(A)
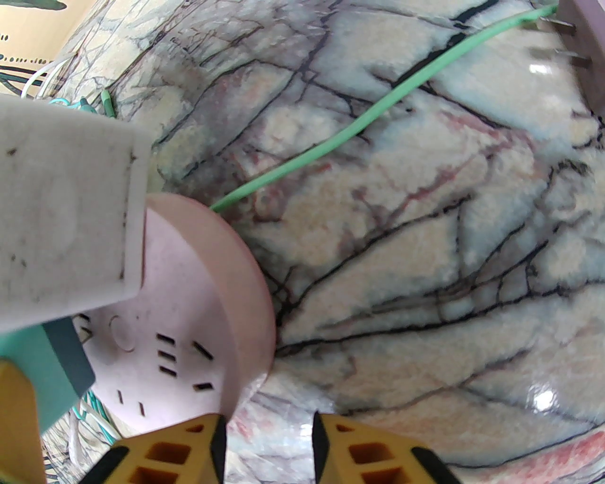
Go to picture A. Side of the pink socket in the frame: left.
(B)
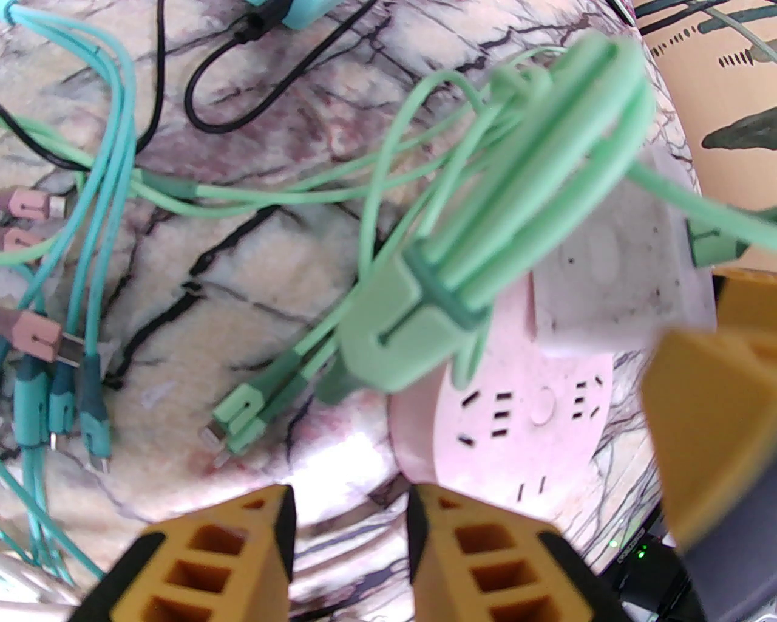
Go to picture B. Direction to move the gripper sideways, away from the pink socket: left.
